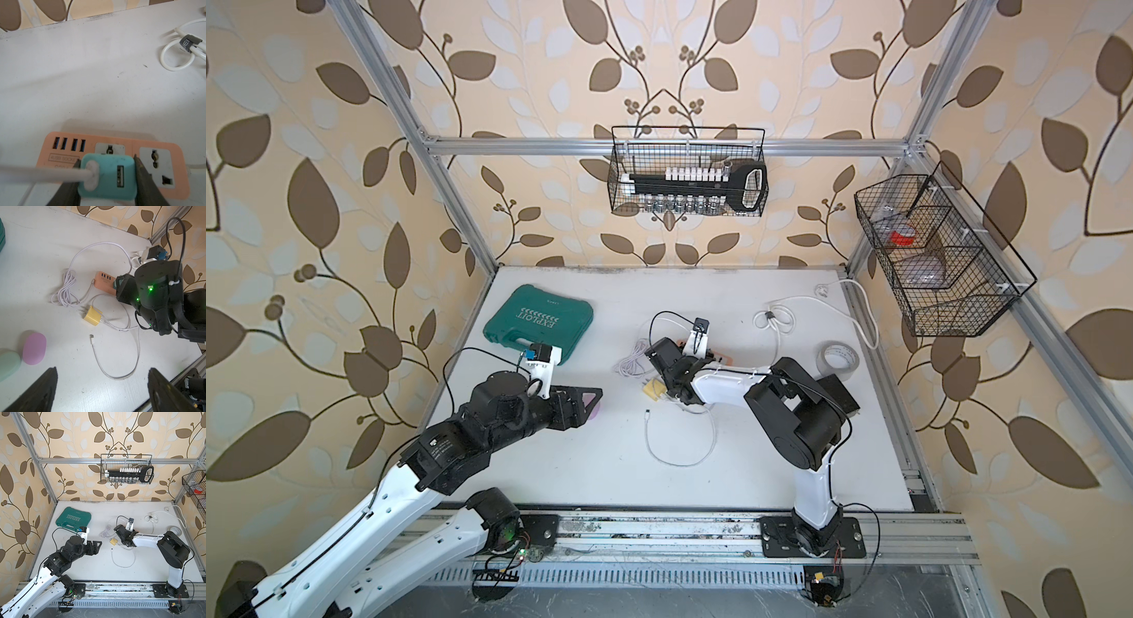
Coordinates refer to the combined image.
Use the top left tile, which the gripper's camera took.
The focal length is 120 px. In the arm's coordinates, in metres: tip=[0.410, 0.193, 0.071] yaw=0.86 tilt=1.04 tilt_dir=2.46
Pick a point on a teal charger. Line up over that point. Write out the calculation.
Teal charger: pixel (109, 176)
Going straight down, the gripper lands at: (106, 166)
Error right in the picture ≈ 0.003 m
Error up in the picture ≈ -0.007 m
Picture right, in the arm's axes = (cos(yaw), sin(yaw)) = (cos(0.86), sin(0.86)) = (0.652, 0.758)
Picture up, in the arm's axes = (-sin(yaw), cos(yaw)) = (-0.758, 0.652)
Move = error right · picture right + error up · picture up = 0.003 · (0.652, 0.758) + (-0.007) · (-0.758, 0.652) = (0.007, -0.002) m
Target = tip + move = (0.410, 0.193) + (0.007, -0.002) = (0.417, 0.191) m
Distance to move = √(0.007² + (-0.002)²) = 0.007 m
Lined up already (within 0.02 m)? 0.007 < 0.02, so yes
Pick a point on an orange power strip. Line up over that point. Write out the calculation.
Orange power strip: pixel (178, 160)
Going straight down, the gripper lands at: (106, 166)
Error right in the picture ≈ 0.079 m
Error up in the picture ≈ 0.010 m
Picture right, in the arm's axes = (cos(yaw), sin(yaw)) = (cos(0.86), sin(0.86)) = (0.652, 0.758)
Picture up, in the arm's axes = (-sin(yaw), cos(yaw)) = (-0.758, 0.652)
Move = error right · picture right + error up · picture up = 0.079 · (0.652, 0.758) + 0.010 · (-0.758, 0.652) = (0.044, 0.066) m
Target = tip + move = (0.410, 0.193) + (0.044, 0.066) = (0.454, 0.259) m
Distance to move = √(0.044² + 0.066²) = 0.079 m
Lined up already (within 0.02 m)? 0.079 ≥ 0.02, so no
